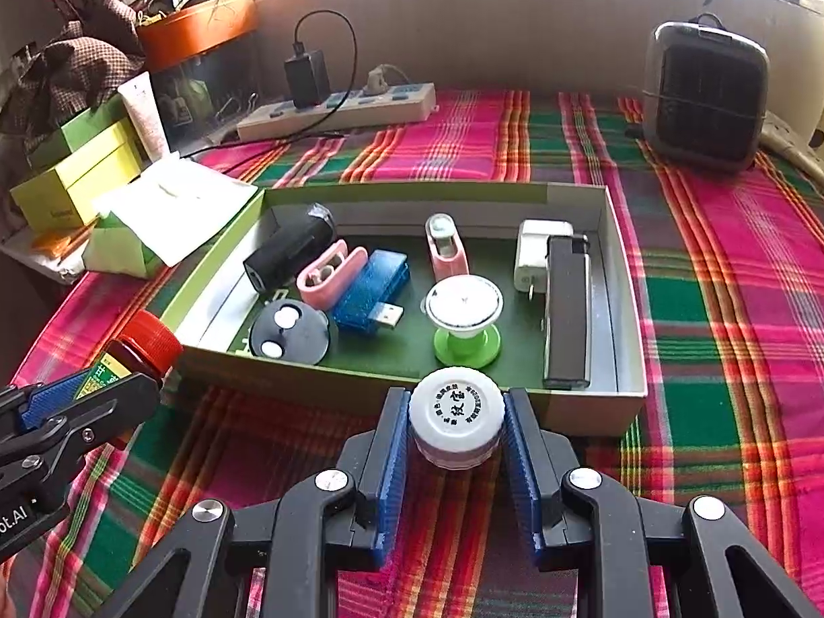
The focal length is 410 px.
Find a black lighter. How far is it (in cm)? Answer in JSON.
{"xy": [568, 311], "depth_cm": 19.2}
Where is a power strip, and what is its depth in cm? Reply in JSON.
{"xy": [345, 115], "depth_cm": 44.0}
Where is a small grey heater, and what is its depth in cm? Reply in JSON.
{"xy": [704, 95], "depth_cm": 28.2}
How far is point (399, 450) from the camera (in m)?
0.10
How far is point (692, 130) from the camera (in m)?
0.31
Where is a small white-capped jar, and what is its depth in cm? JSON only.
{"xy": [455, 418], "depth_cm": 11.1}
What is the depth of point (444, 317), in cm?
17.9
